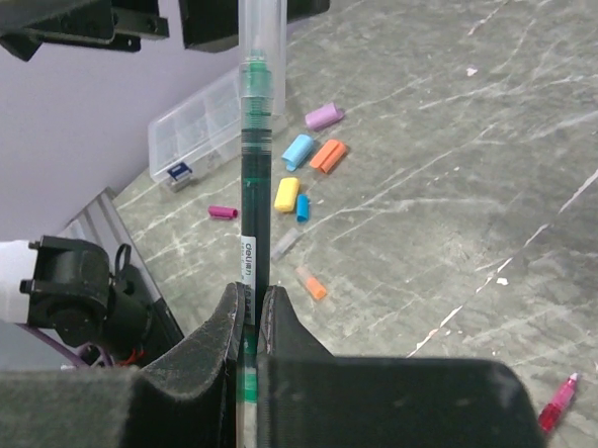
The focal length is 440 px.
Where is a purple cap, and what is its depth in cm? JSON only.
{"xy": [329, 113], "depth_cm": 53.5}
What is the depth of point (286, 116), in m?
0.597
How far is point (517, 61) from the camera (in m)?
0.464
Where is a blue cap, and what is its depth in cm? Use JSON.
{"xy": [299, 151], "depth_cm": 52.5}
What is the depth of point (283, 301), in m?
0.124
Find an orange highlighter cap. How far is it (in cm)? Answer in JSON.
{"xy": [335, 149], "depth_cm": 50.1}
